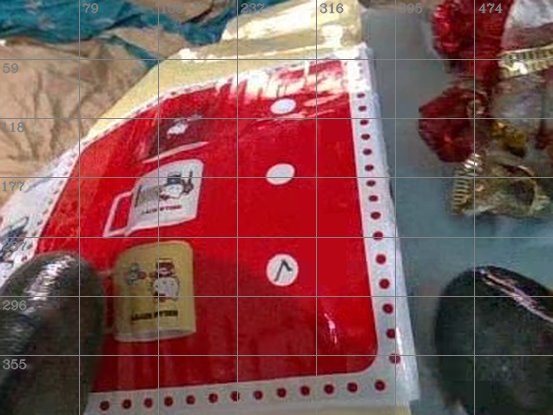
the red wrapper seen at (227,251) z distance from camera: 10.4 cm
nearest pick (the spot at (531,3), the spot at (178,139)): the spot at (531,3)
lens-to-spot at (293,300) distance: 9.6 cm
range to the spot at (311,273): 9.7 cm
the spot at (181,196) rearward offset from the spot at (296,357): 2.5 cm
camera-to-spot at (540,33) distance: 10.3 cm
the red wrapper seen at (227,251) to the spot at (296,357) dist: 2.3 cm
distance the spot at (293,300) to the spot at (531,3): 6.1 cm
